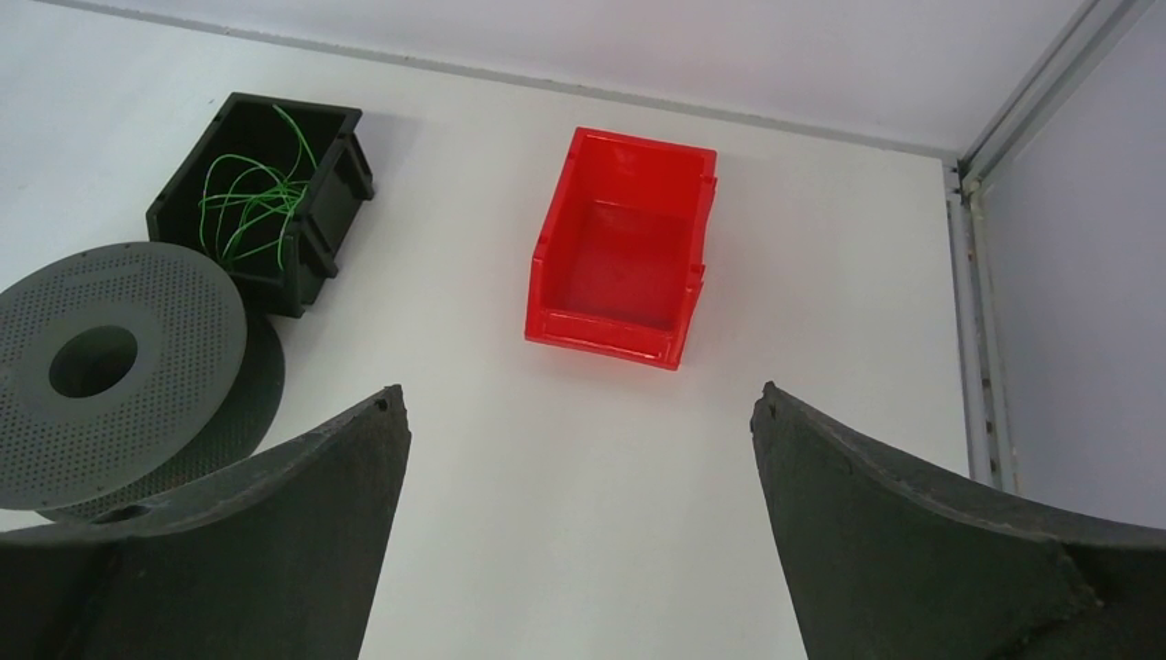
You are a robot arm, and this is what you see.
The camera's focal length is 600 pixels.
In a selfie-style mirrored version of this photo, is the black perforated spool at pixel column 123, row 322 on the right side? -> yes
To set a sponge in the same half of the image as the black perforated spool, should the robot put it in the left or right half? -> left
